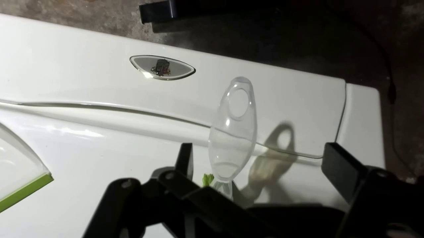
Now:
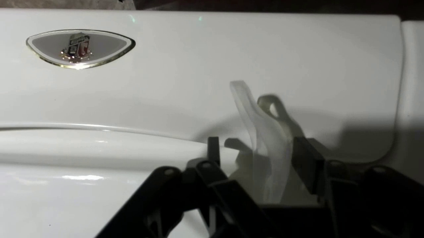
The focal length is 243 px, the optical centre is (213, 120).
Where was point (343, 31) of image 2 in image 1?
[314, 84]
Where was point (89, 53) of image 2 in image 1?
[168, 72]
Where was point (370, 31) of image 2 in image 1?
[328, 86]
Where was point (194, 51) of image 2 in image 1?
[229, 81]
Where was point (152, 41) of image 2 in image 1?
[206, 71]
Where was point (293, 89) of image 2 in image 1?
[283, 111]
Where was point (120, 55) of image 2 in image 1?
[186, 76]
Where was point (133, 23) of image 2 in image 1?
[195, 59]
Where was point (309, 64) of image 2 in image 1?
[293, 99]
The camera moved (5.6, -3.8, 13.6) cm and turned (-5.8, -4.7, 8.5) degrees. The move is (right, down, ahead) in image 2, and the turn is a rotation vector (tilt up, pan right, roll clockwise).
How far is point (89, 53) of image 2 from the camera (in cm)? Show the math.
In image 1: (168, 72)
Lens distortion: small
Without the rotation = (168, 72) rotated by (5.8, 4.7, -8.5) degrees = (179, 53)
Disparity in x = 179 − 89 = 90 px
Pixels from centre = 179 − 213 = -34 px
Depth = (focal length × move right − pixels from centre × move ahead) / disparity = (243 × 5.6 − (-34) × 13.6) / 90 = (1360.8 − (-462.4)) / 90 = 1823.2 / 90 = 20.3 cm
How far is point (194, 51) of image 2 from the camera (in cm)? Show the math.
In image 1: (229, 81)
Lens distortion: small
Without the rotation = (229, 81) rotated by (5.8, 4.7, -8.5) degrees = (242, 51)
Disparity in x = 242 − 194 = 48 px
Pixels from centre = 242 − 213 = 29 px
Depth = (focal length × move right − pixels from centre × move ahead) / disparity = (243 × 5.6 − 29 × 13.6) / 48 = (1360.8 − 394.4) / 48 = 966.4 / 48 = 20.1 cm
